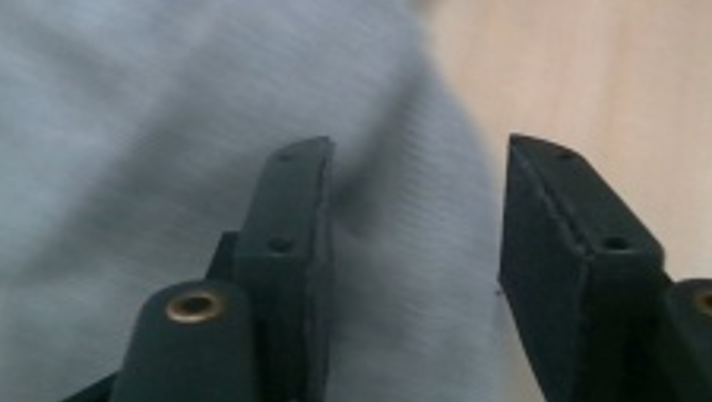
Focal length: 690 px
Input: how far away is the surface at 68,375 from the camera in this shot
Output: Approximately 0.091 m.
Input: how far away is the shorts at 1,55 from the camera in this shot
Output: Approximately 0.136 m.
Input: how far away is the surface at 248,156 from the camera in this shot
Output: Approximately 0.120 m.
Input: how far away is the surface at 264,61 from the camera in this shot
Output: Approximately 0.144 m.
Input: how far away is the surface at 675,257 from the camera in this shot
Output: Approximately 0.141 m.
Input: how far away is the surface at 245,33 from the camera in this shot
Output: Approximately 0.146 m.
